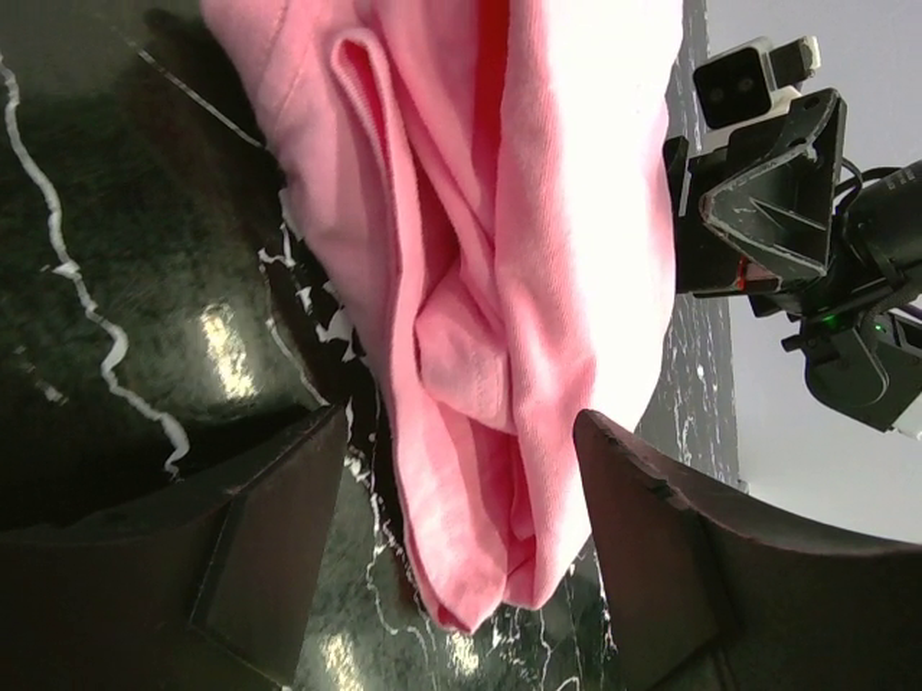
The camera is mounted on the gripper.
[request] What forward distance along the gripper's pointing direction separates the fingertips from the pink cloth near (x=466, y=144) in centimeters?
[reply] 5.0 centimeters
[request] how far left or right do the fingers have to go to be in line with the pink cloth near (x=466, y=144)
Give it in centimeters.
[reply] 0.2 centimeters right
